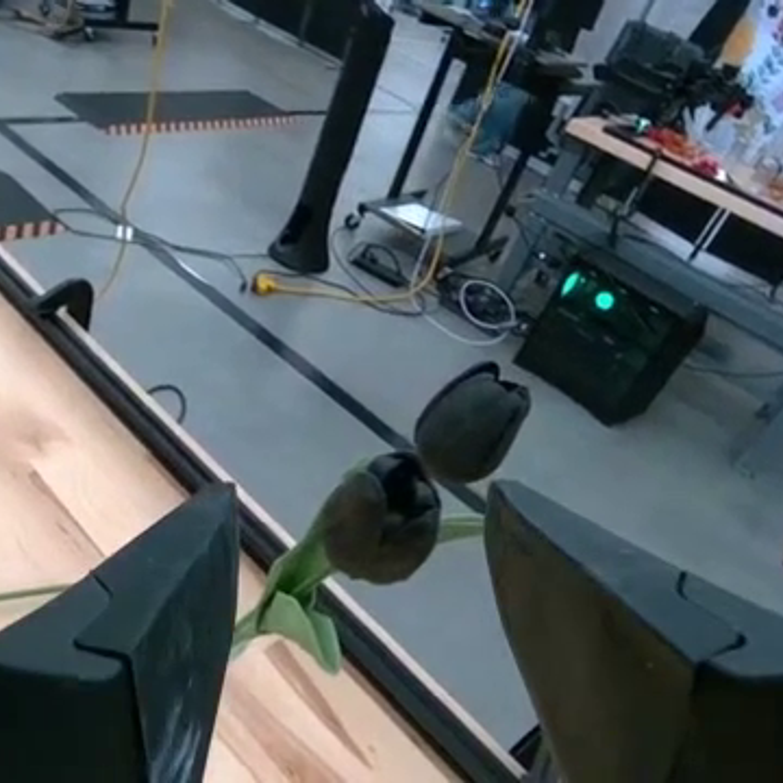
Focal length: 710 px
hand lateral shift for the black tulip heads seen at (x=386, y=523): Right: 0.013 metres
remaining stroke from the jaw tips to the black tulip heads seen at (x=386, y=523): 0.070 metres
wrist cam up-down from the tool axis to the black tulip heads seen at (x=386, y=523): Down: 0.043 metres
